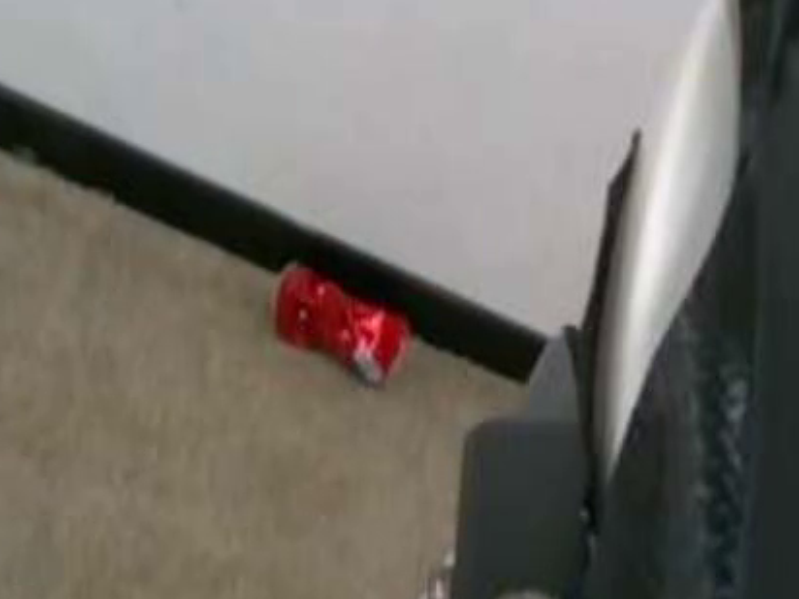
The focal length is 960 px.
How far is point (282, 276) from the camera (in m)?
1.003
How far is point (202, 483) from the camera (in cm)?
81.7
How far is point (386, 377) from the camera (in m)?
0.983
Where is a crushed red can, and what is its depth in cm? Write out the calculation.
Position in the image: (342, 322)
Opposite edges: (275, 294), (401, 354)
Size in pixels = √((401 - 275)² + (354 - 294)²) = 140 px
Real size ≈ 13.2 cm
Depth = focal length × real size / size in pixels = 960 × 13.2 / 140 = 90.5 cm
